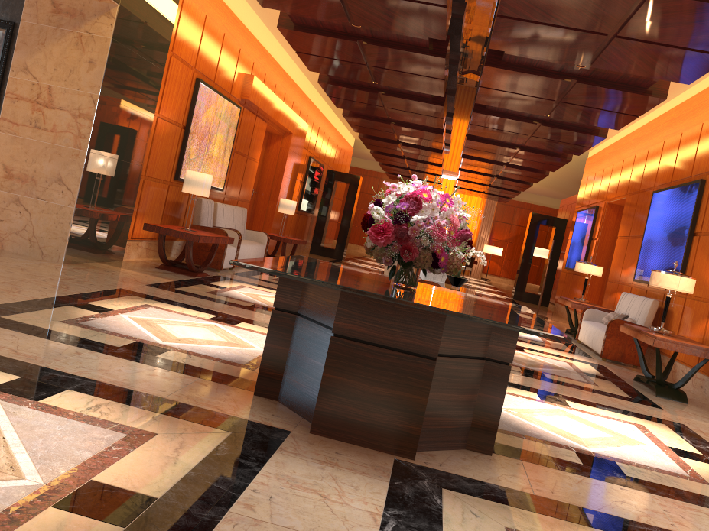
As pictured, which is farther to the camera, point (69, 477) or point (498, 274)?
point (498, 274)

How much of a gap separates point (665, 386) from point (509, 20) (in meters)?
4.08

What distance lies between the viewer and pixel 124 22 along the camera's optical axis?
23.1 feet

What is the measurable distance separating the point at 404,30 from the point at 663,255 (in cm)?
498

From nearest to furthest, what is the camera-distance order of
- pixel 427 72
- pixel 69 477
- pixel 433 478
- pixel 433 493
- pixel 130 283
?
pixel 69 477, pixel 433 493, pixel 433 478, pixel 130 283, pixel 427 72

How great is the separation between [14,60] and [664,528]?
7.14 m

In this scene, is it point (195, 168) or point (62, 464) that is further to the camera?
point (195, 168)

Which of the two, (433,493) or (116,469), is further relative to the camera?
(433,493)

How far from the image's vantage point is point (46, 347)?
3798 millimetres

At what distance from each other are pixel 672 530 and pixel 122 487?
237 centimetres

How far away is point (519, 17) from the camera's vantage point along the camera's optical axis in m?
6.27

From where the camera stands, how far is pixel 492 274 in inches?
1197

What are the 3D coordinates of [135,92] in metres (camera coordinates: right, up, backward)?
(-2.49, 1.98, -7.64)

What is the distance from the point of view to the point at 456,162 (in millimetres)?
24806

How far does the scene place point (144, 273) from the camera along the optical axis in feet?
25.3

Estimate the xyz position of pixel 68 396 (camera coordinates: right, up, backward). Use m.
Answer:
(-1.28, -0.59, -3.08)

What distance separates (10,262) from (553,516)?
17.9 feet

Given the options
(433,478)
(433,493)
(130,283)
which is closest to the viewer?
(433,493)

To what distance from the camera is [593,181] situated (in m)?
15.6

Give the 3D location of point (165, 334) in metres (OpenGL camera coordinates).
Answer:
(-1.33, -0.48, -4.79)

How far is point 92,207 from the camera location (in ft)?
24.0

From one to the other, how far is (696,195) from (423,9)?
458 centimetres

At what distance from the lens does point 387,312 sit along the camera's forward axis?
3254mm
